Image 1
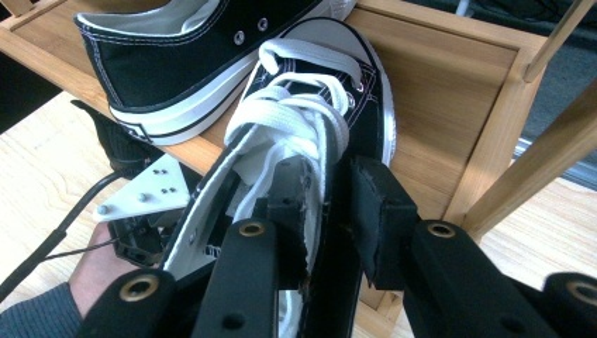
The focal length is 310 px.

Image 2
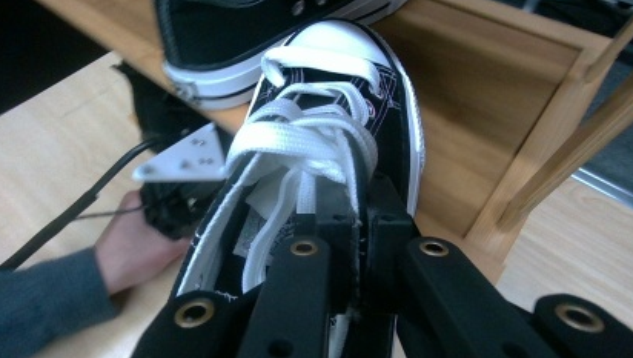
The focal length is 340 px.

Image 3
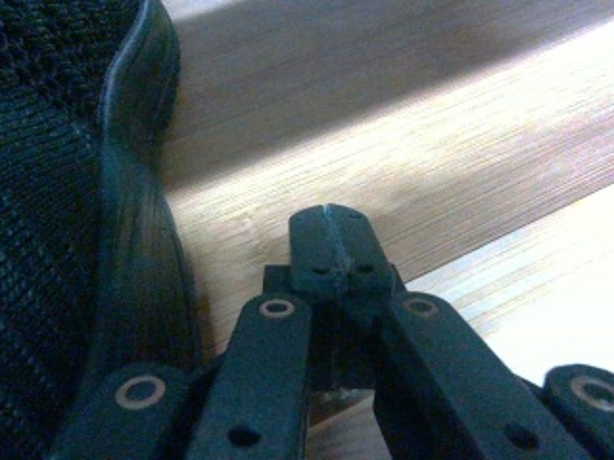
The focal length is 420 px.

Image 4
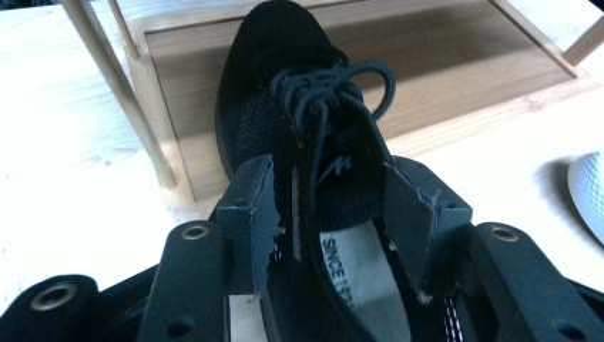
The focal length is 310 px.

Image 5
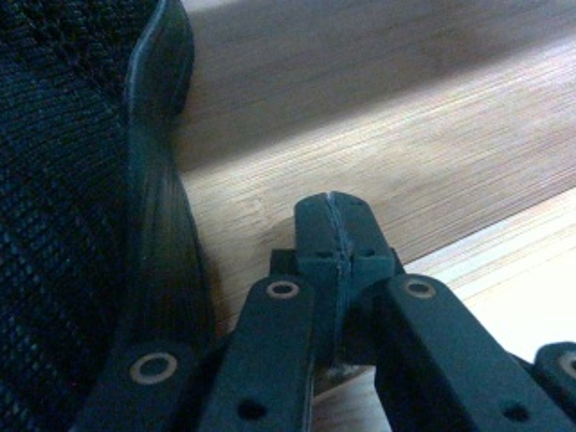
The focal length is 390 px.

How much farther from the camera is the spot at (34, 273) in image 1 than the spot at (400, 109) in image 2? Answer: 8.9 inches
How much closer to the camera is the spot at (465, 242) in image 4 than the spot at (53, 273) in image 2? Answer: 8.2 inches
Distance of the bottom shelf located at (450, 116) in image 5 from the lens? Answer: 5.6 inches
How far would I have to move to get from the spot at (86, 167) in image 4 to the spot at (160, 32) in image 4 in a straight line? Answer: 6.1 inches
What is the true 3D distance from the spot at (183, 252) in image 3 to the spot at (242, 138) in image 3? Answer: 1.9 inches
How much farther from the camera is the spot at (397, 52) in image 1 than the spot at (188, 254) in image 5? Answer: 5.6 inches
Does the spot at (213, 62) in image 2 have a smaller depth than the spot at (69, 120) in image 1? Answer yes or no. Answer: Yes
